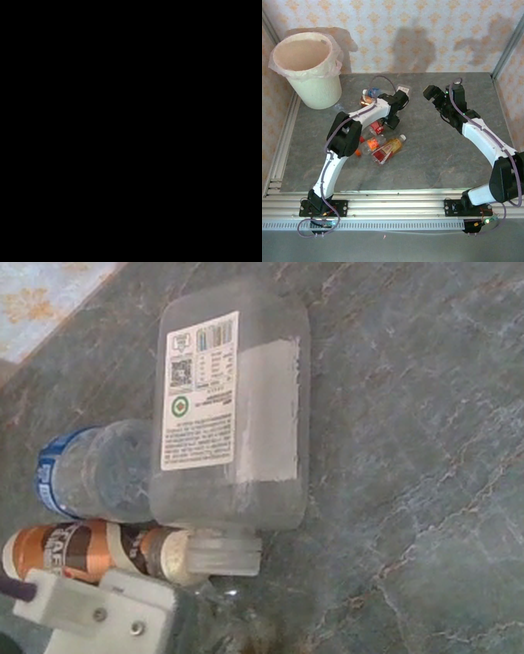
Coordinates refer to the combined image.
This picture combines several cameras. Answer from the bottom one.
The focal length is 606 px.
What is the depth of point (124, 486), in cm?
36.4
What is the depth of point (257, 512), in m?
0.308
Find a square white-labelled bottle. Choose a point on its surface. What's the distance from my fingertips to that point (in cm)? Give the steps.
Where the fingertips would meet: at (237, 602), depth ≈ 9.3 cm
Square white-labelled bottle: at (232, 412), depth ≈ 32.0 cm
Ahead = object depth - fingertip depth = 32.0 - 9.3 = 22.7 cm
Right of the fingertips ≈ -0.2 cm
Down from the fingertips ≈ -1.6 cm
Straight-line distance = √(ahead² + right² + down²) = √(22.7² + (-0.2)² + (-1.6)²) = 22.8 cm
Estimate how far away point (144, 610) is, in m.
0.248
